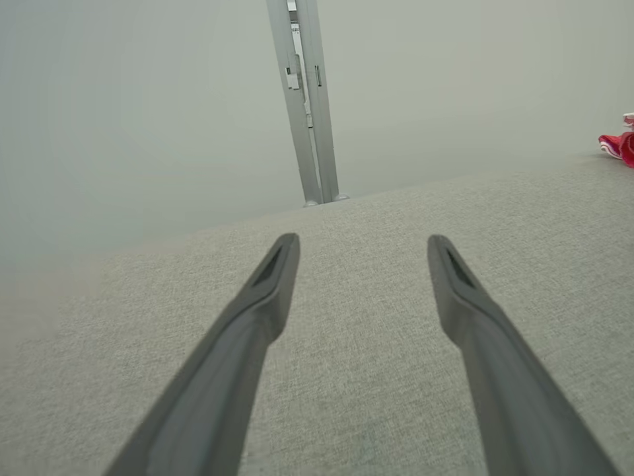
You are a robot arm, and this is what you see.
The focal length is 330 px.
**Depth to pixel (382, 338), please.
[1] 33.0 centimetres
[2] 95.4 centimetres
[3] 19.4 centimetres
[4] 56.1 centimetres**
3

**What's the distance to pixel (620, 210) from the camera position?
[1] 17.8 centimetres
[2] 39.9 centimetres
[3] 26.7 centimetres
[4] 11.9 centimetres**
3

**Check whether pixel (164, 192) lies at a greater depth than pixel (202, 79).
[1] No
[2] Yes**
2

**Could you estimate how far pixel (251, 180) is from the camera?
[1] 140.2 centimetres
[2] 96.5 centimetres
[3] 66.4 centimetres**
3

